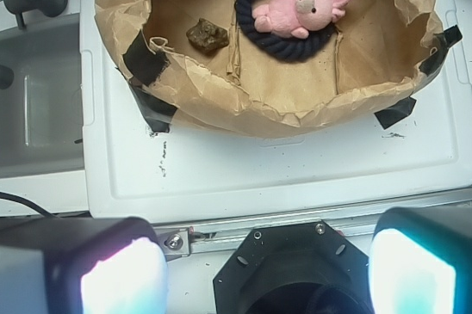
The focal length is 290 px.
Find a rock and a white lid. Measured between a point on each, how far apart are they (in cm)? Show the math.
Rock: at (207, 35), depth ≈ 27.1 cm
White lid: at (278, 169), depth ≈ 28.6 cm
Difference across the image ≈ 14.7 cm
Depth difference = 28.6 - 27.1 = 1.5 cm
Straight-line distance = √(difference across the image² + depth difference²) = √(14.7² + 1.5²) = 14.8 cm
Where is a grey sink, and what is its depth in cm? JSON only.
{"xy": [38, 105], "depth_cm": 36.8}
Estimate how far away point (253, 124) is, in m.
0.175
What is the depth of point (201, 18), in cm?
28.5
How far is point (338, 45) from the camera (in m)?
0.285
